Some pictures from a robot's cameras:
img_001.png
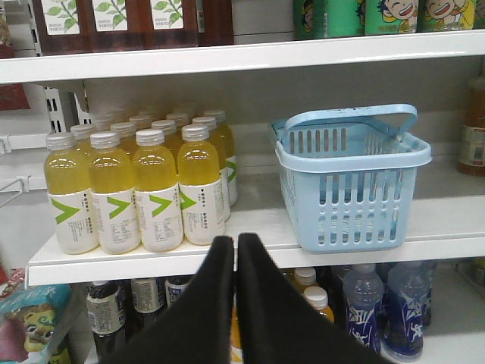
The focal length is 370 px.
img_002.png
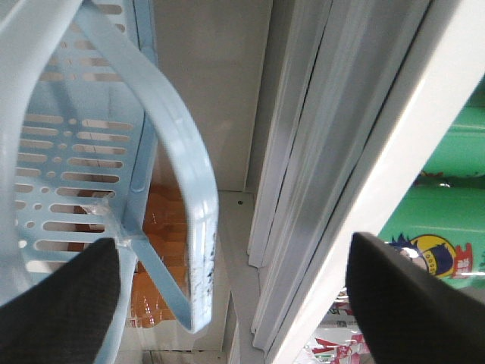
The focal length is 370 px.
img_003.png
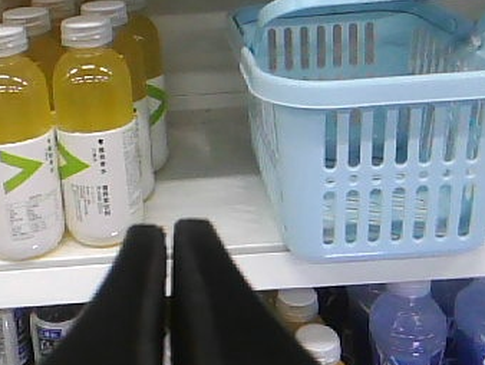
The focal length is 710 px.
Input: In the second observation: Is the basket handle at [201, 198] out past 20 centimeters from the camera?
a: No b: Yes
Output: a
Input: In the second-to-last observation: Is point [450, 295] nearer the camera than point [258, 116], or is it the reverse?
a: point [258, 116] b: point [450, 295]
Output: b
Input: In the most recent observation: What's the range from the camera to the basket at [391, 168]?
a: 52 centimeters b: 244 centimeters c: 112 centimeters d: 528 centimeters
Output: a
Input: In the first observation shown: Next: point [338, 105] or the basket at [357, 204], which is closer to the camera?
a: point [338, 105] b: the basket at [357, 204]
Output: b
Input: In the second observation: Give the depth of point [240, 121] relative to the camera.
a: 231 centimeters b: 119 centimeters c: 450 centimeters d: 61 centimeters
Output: d
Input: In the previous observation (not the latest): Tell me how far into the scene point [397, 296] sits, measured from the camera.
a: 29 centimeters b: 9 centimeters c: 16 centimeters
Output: b
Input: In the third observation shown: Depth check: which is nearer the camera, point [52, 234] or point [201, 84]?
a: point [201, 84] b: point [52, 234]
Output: b
